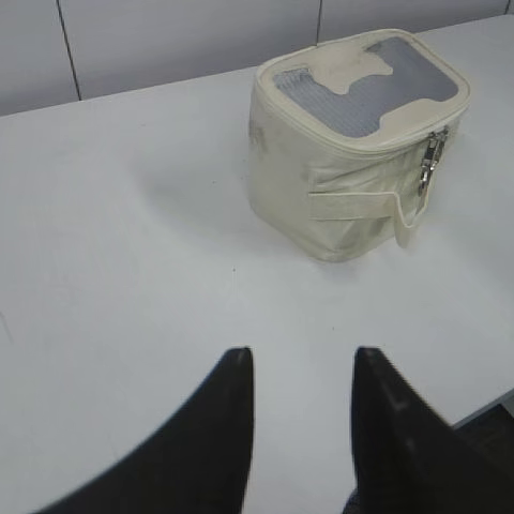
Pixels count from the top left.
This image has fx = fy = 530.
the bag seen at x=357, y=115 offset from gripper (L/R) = right: 4.5 cm
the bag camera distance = 39.9 cm
